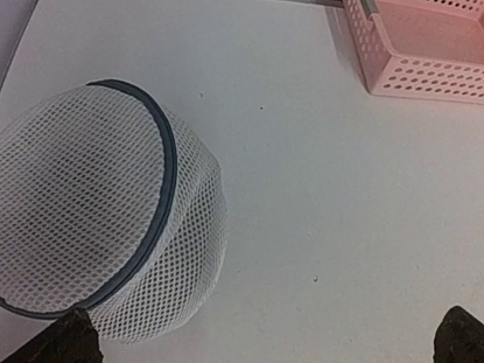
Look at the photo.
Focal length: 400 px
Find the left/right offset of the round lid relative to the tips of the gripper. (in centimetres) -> 12.2 centimeters to the left
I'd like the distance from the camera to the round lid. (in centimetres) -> 22.0 centimeters
